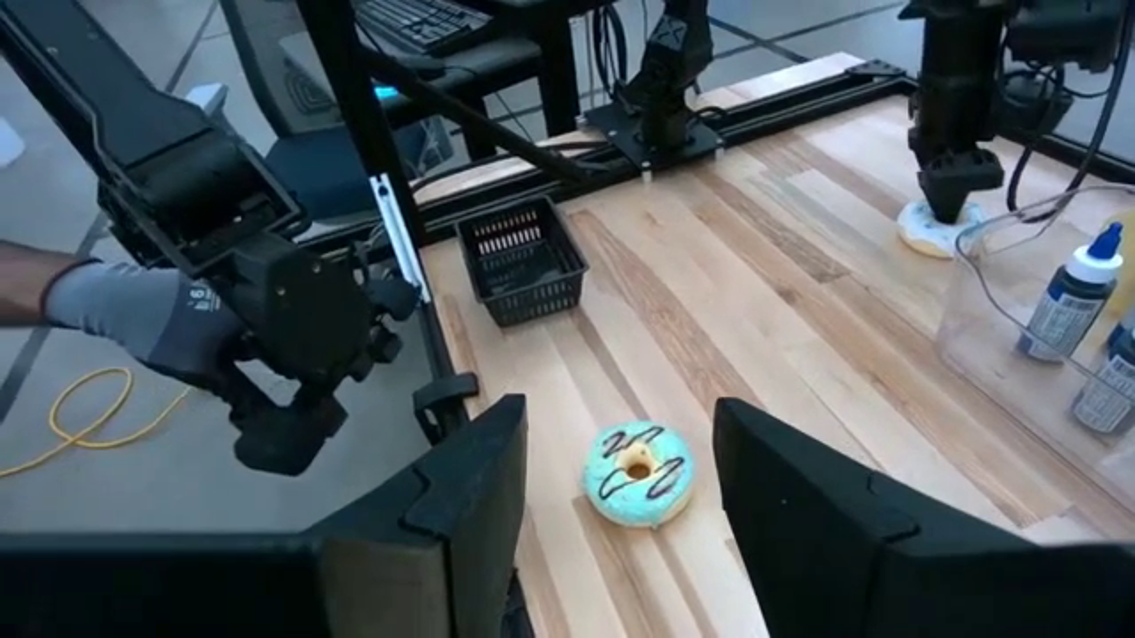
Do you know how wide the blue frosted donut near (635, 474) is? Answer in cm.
7.8 cm
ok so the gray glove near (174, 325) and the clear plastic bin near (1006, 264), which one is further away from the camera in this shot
the clear plastic bin
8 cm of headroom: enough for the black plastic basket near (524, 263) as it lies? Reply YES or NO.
YES
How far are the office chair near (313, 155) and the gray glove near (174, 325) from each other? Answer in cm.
173.3 cm
